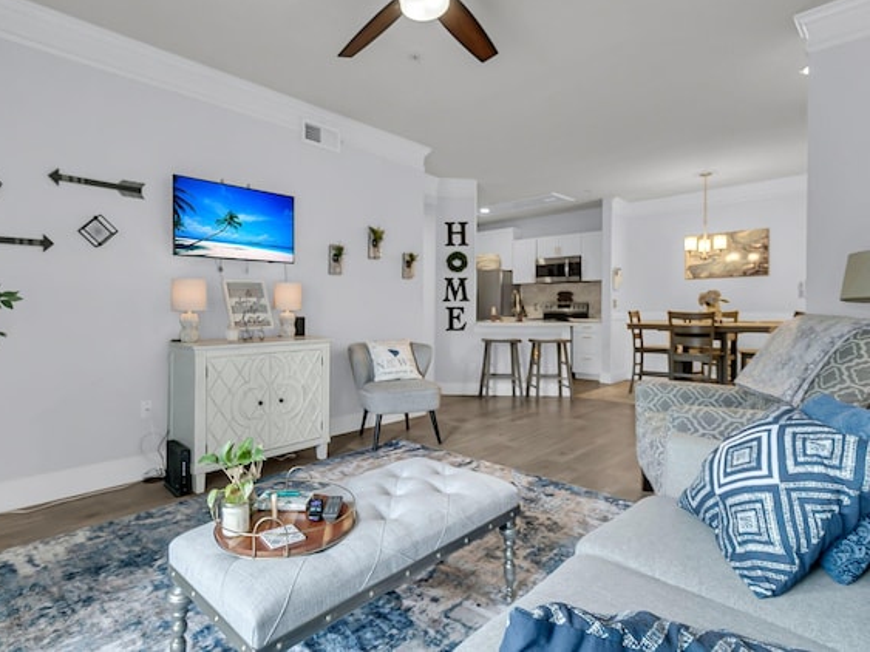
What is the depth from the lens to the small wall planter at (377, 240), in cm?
434.4
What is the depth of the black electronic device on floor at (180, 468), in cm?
277.7
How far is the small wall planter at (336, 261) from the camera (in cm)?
404.3
